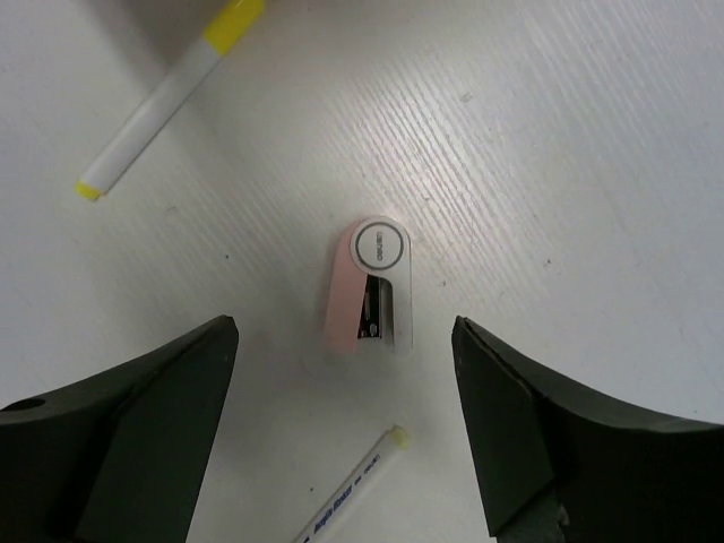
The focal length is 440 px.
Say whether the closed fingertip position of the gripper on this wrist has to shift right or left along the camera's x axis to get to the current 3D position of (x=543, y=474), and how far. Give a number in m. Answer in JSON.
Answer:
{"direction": "right", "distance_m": 0.038}

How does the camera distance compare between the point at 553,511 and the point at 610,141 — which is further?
the point at 610,141

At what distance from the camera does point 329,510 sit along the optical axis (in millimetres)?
239

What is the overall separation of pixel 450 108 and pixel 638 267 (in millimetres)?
124

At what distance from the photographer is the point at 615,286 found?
8.81 inches

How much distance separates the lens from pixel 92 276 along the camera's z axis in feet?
0.72

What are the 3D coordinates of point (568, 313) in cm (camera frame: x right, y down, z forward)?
(10.5, 1.8, 22.6)

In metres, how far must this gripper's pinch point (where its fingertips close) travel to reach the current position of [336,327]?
0.05

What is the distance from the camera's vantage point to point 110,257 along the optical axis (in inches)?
8.56

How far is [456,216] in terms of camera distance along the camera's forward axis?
21.7 centimetres

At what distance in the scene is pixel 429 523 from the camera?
0.24 meters

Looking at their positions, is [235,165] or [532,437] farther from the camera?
[235,165]

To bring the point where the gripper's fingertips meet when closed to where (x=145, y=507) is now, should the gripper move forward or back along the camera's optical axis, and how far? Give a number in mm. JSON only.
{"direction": "back", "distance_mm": 60}

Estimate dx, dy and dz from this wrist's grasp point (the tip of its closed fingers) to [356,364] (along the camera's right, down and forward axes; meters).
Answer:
(0.004, 0.028, 0.078)

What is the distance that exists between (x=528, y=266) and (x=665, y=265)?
2.78 inches

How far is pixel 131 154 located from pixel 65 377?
0.12 metres

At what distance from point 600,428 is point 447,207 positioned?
166mm

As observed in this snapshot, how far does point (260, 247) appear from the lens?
21.8 centimetres

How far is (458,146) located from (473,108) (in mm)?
19

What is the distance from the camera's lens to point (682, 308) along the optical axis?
0.23 m

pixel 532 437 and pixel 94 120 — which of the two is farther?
pixel 94 120

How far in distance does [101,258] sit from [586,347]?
25.0 cm

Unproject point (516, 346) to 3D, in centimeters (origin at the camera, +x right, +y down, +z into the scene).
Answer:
(7.9, 3.5, 22.8)

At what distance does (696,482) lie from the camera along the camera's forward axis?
47mm

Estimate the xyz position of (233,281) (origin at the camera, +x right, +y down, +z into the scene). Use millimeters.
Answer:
(-64, 1, 220)
